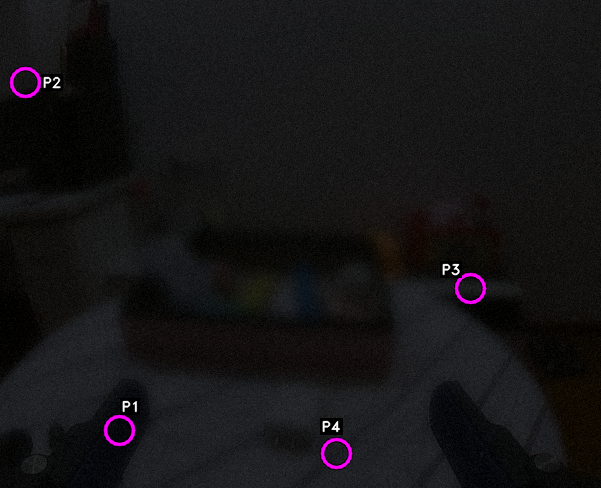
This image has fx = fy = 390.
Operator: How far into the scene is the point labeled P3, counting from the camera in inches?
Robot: 47.1in.
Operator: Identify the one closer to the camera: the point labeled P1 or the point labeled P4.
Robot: The point labeled P1.
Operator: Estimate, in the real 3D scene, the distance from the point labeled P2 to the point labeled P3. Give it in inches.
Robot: 84.3in.
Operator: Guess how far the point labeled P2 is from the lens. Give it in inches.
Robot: 55.7in.
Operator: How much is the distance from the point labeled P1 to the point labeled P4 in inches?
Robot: 8.6in.
